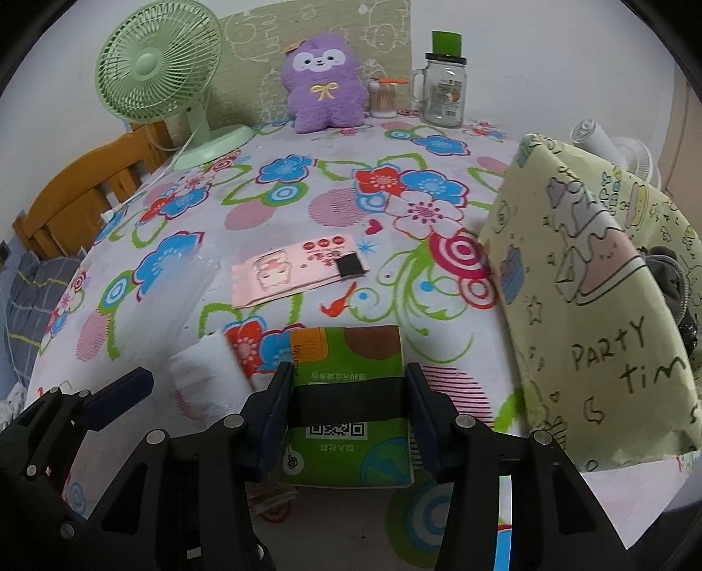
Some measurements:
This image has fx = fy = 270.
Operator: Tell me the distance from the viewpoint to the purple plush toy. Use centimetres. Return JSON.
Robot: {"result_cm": 33.2}
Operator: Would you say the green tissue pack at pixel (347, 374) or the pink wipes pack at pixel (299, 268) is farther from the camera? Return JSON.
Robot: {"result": "pink wipes pack"}
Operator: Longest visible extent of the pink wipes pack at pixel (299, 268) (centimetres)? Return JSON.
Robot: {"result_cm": 9.1}
